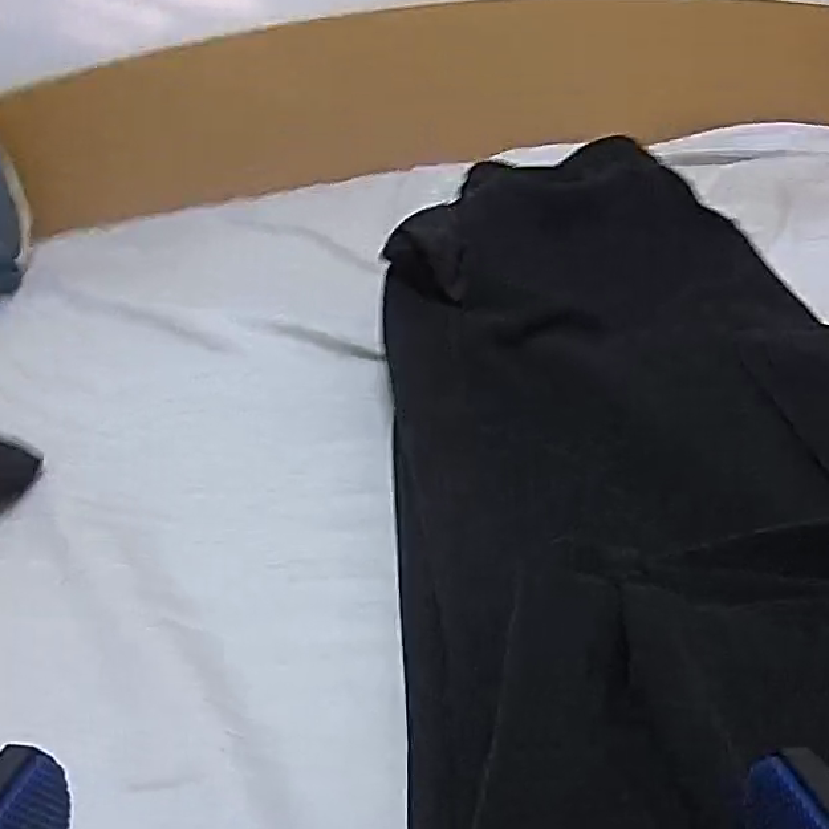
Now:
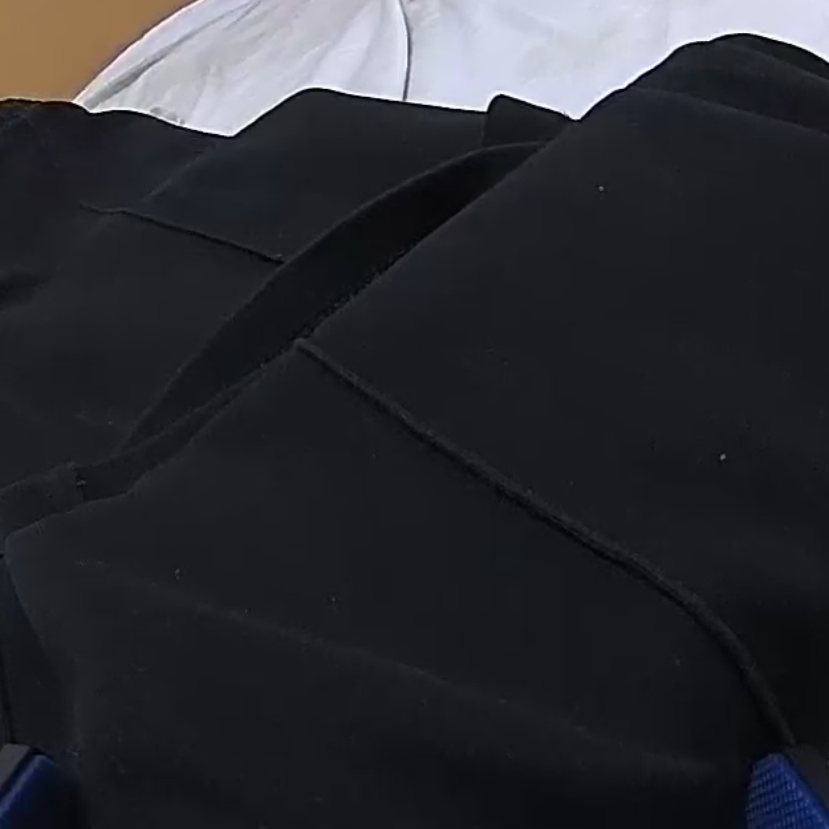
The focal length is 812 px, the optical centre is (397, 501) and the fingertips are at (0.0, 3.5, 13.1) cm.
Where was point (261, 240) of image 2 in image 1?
out of view
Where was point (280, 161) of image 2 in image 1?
out of view
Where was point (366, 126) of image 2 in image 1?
out of view
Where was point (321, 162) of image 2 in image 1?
out of view
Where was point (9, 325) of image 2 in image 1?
[567, 355]
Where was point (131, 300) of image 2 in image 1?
[698, 422]
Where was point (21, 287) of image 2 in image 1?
[588, 326]
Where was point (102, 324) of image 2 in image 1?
[666, 426]
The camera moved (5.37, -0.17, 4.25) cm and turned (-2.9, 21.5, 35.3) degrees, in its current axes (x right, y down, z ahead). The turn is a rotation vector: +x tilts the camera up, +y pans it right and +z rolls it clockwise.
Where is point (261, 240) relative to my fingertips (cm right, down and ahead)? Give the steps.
Same point in image 1: out of view, so can't triangulate
Depth: about 24.6 cm
Right of the camera: about -4.3 cm
Down from the camera: about -8.3 cm
Offset = (right, down, depth) - fingertips = (-4.3, -8.3, 24.6) - (0.0, 3.5, 13.1) = (-4.3, -11.8, 11.5) cm
Would closing now pinch that exact spot? no
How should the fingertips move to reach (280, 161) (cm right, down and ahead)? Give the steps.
Same point in image 1: out of view, so can't triangulate
Depth: about 27.1 cm
Right of the camera: about -4.2 cm
Down from the camera: about -12.2 cm
Offset = (right, down, depth) - fingertips = (-4.2, -12.2, 27.1) - (0.0, 3.5, 13.1) = (-4.2, -15.7, 14.0) cm
Would closing now pinch that exact spot? no
